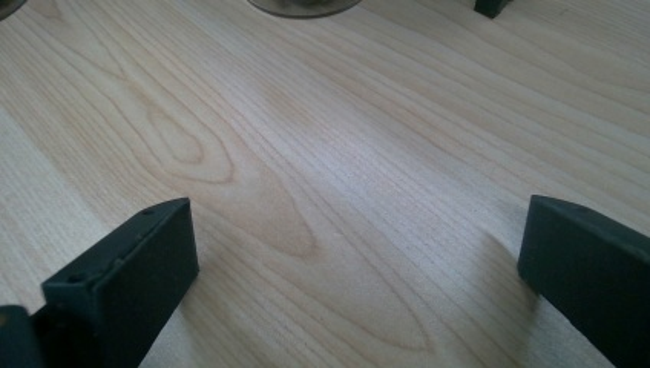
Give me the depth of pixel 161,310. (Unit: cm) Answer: Pixel 161,310 sits about 6.7 centimetres away.
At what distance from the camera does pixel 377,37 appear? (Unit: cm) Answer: 13.9 centimetres.
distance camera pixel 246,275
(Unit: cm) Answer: I'd estimate 9.5 centimetres.
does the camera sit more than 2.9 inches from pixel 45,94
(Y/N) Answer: Y
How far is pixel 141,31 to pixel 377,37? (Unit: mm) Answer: Roughly 101 millimetres.
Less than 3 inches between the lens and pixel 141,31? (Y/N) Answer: N
